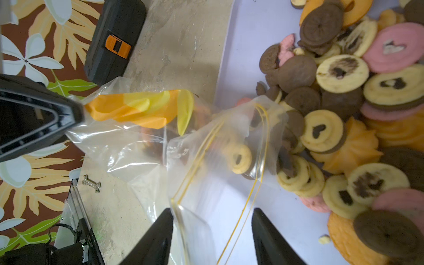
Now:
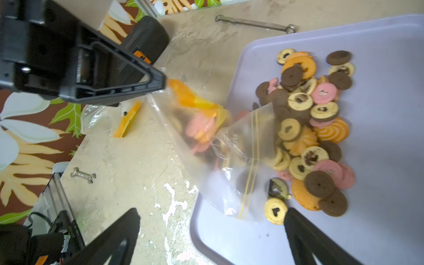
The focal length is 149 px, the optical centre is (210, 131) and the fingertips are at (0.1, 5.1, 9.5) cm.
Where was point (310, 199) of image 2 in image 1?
[366, 254]
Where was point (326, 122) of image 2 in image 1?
[404, 111]
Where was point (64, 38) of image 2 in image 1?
out of view
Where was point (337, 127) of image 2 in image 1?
out of view
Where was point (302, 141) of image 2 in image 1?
[348, 150]
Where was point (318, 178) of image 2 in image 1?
[387, 225]
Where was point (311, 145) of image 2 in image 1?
[367, 158]
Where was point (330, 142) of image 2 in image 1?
[410, 148]
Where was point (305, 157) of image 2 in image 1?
[356, 183]
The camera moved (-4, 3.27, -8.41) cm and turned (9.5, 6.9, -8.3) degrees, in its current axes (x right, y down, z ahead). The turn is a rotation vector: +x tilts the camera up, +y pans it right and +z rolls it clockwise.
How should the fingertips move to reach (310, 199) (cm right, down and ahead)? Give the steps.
Same point in image 1: (366, 254)
Lens distortion: small
Corrected for the turn = (366, 254) rotated by (-9.5, -6.9, 8.3) degrees = (334, 307)
Disparity in y = 307 - 199 = 108 px
Pixels from centre = 307 - 131 = 176 px
Depth = (focal length × move down - pixels from centre × move ahead) / disparity = (149 × 3.27 - 176 × (-8.41)) / 108 = (487.23 - (-1480.16)) / 108 = 1967.39 / 108 = 18.2 cm
Right of the camera ≈ 12.2 cm
Down from the camera ≈ 7.7 cm
Offset = (right, down, depth) - fingertips = (12.2, 7.7, 18.2) - (0.1, 5.1, 9.5) = (12.1, 2.6, 8.7) cm
Would closing now pinch that exact spot? no
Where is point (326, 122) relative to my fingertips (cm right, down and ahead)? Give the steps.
Same point in image 1: (404, 111)
Lens distortion: small
Corrected for the turn = (404, 111) rotated by (-9.5, -6.9, 8.3) degrees = (362, 160)
Disparity in y = 160 - 122 = 38 px
Pixels from centre = 160 - 131 = 29 px
Depth = (focal length × move down - pixels from centre × move ahead) / disparity = (149 × 3.27 - 29 × (-8.41)) / 38 = (487.23 - (-243.89)) / 38 = 731.12 / 38 = 19.2 cm
Right of the camera = (x - centre x) × depth / focal length = (326 - 210) × 19.2 / 149 = 14.9 cm
Down from the camera = (y - centre y) × depth / focal length = (122 - 131) × 19.2 / 149 = -1.2 cm
Offset = (right, down, depth) - fingertips = (14.9, -1.2, 19.2) - (0.1, 5.1, 9.5) = (14.8, -6.3, 9.7) cm
Would closing now pinch that exact spot? no
